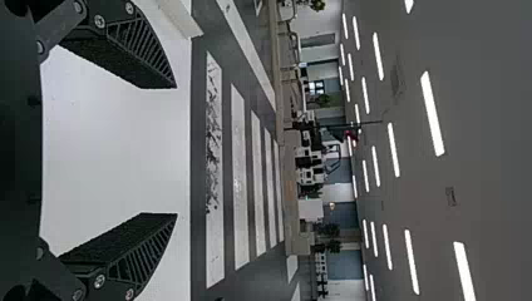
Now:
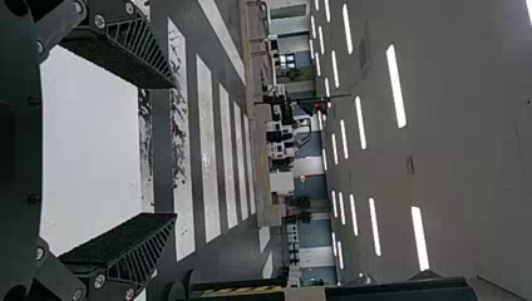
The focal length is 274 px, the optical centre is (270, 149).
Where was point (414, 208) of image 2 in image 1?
[457, 244]
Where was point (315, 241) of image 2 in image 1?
[345, 273]
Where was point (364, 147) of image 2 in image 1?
[398, 175]
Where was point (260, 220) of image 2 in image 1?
[288, 247]
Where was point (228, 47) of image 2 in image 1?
[260, 74]
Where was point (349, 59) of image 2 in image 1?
[380, 86]
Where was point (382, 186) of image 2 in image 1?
[419, 217]
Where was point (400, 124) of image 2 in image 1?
[438, 152]
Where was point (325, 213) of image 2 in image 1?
[356, 243]
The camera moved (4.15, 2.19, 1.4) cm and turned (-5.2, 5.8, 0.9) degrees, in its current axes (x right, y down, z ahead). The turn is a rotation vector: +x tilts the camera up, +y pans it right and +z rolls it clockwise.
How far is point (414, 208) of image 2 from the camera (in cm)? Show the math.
In image 1: (457, 244)
Lens distortion: small
Corrected for the turn = (457, 244) rotated by (5.2, -5.8, -0.9) degrees = (416, 210)
Disparity in x = 416 - 414 = 2 px, too small to triangulate
Estimated depth: about 386.0 cm
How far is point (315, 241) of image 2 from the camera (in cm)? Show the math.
In image 1: (345, 273)
Lens distortion: small
Corrected for the turn = (345, 273) rotated by (5.2, -5.8, -0.9) degrees = (315, 241)
Disparity in x = 315 - 315 = 0 px, too small to triangulate
Estimated depth: about 1479.6 cm
